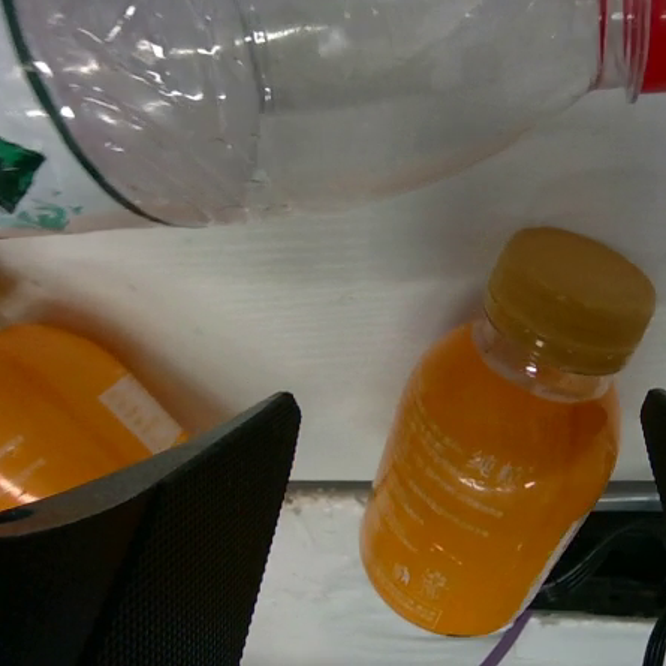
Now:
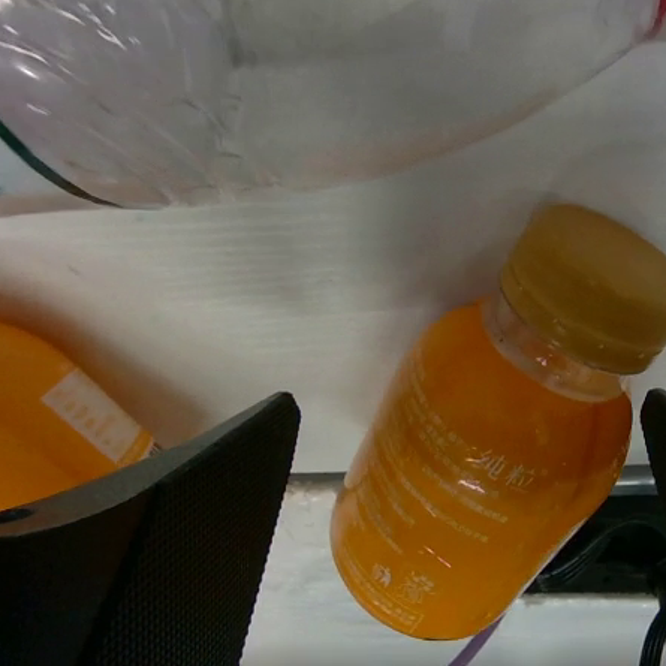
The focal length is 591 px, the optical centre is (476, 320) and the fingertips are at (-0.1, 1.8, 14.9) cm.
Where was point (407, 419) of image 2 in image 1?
[411, 428]
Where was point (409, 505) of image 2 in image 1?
[417, 506]
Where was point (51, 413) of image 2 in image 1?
[106, 411]
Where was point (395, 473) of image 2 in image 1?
[404, 477]
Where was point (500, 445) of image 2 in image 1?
[489, 445]
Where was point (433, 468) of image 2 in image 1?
[434, 471]
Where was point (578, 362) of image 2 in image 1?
[556, 368]
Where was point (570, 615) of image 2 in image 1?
[587, 637]
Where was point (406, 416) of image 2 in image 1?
[410, 425]
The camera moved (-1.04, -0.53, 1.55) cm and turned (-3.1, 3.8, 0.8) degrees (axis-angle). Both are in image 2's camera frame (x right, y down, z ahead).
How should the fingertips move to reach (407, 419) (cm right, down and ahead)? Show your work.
In image 1: (411, 428)
Lens distortion: small
With the camera's turn undone = (411, 428) rotated by (3.1, -3.8, -0.8) degrees = (373, 397)
Parallax in x = 373 − 407 = -34 px
Pixels from centre = 373 − 476 = -103 px
Depth = (focal length × move right − pixels from centre × move ahead) ÷ parallax = (591 × (-1.04) − (-103) × 1.55) ÷ (-34) = (-614.64 − (-159.65)) ÷ (-34) = -454.99 ÷ (-34) = 13.4 cm
Right of the camera = (x − centre x) × depth ÷ focal length = (407 − 476) × 13.4 ÷ 591 = -1.6 cm
Down from the camera = (y − centre y) × depth ÷ focal length = (419 − 320) × 13.4 ÷ 591 = 2.2 cm
Offset = (right, down, depth) − fingertips = (-1.6, 2.2, 13.4) − (-0.1, 1.8, 14.9) = (-1.5, 0.4, -1.5) cm
Between the fingers? yes
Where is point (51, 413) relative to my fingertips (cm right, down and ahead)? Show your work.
In image 1: (106, 411)
Lens distortion: small
With the camera's turn undone = (106, 411) rotated by (3.1, -3.8, -0.8) degrees = (53, 387)
Parallax in y = 387 − 413 = -26 px
Pixels from centre = 387 − 320 = 67 px
Depth = (focal length × move down − pixels from centre × move ahead) ÷ parallax = (591 × (-0.53) − 67 × 1.55) ÷ (-26) = (-313.23 − 103.85) ÷ (-26) = -417.08 ÷ (-26) = 16.0 cm
Right of the camera ≈ -11.7 cm
Down from the camera ≈ 2.6 cm
Offset = (right, down, depth) − fingertips = (-11.7, 2.6, 16.0) − (-0.1, 1.8, 14.9) = (-11.6, 0.8, 1.1) cm
Between the fingers? no
